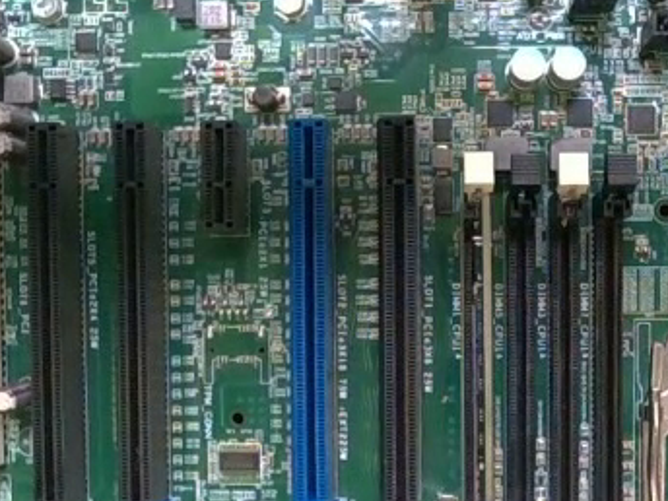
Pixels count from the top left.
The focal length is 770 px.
Input: How far back from the lens is the point at 369,76, in inches? Answer in a sentence.
Output: The range from the camera to the point at 369,76 is 7.4 inches.
Input: Tell me the distance from the camera to the point at 37,171. Measure in inches. Answer in a sentence.
Output: The point at 37,171 has a depth from the camera of 7.4 inches.
Input: Camera distance of the point at 383,78, in inches? Answer in a sentence.
Output: From the lens, the point at 383,78 is about 7.4 inches away.
